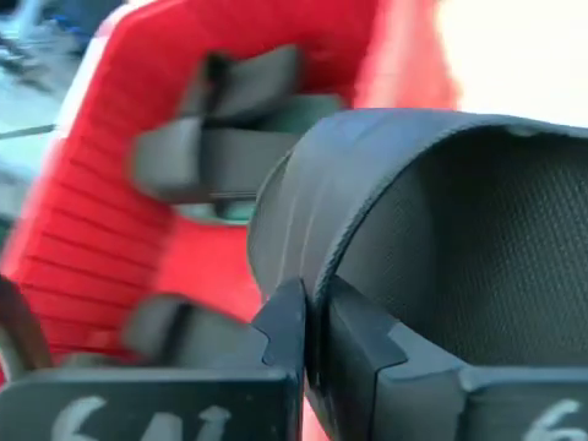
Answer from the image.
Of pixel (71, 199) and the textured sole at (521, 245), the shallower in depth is the textured sole at (521, 245).
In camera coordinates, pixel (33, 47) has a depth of 293.4 centimetres.
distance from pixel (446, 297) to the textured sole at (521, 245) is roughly 3.2 centimetres
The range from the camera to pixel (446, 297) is 15.3 centimetres.
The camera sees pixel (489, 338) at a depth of 14.6 centimetres.
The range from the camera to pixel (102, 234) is 51.6 centimetres.
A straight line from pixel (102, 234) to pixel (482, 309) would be 49.1 centimetres long.
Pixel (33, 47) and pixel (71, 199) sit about 325.7 centimetres from each other.
